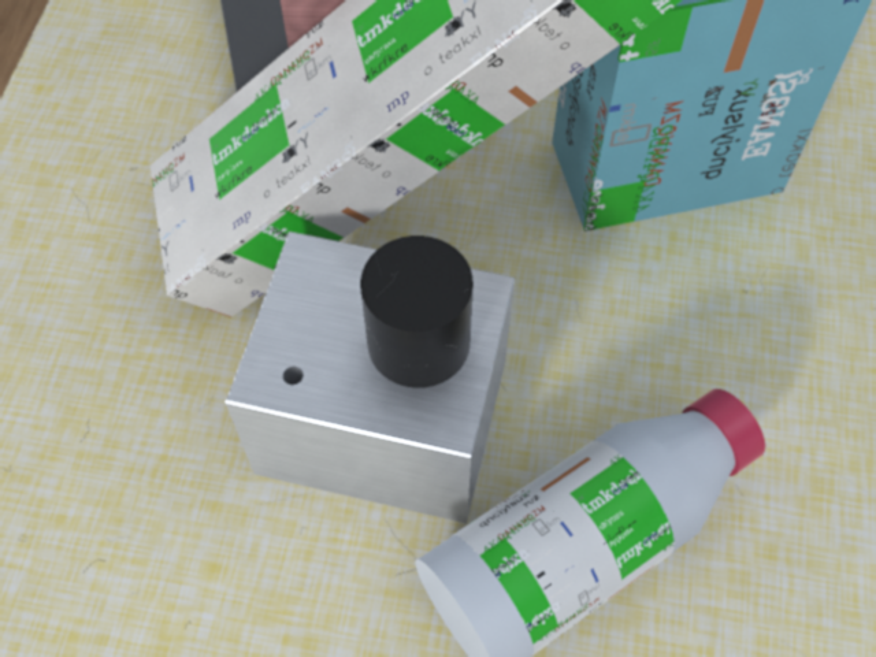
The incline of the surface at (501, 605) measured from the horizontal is 22°.
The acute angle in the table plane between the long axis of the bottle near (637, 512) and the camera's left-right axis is 35°.
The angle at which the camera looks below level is 61°.
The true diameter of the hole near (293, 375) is 7 mm.
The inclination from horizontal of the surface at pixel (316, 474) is 90°.
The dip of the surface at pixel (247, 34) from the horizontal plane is 0°.
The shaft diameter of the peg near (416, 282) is 35 mm.
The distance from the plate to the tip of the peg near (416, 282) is 39 mm.
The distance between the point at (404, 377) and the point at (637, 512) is 90 mm.
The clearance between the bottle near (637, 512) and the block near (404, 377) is 8 mm.
